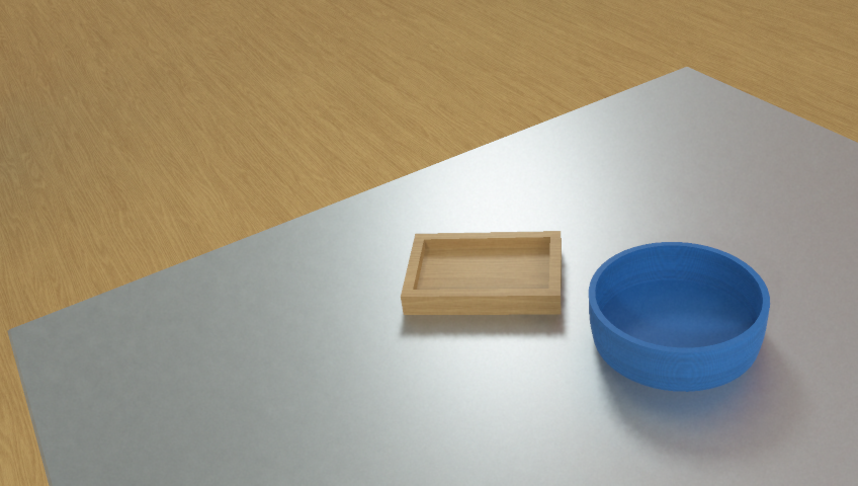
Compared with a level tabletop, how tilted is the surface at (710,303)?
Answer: 0°.
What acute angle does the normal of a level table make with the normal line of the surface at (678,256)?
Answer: 89°.
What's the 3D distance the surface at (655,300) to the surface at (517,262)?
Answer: 9 centimetres.
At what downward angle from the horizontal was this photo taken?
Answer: 35°.
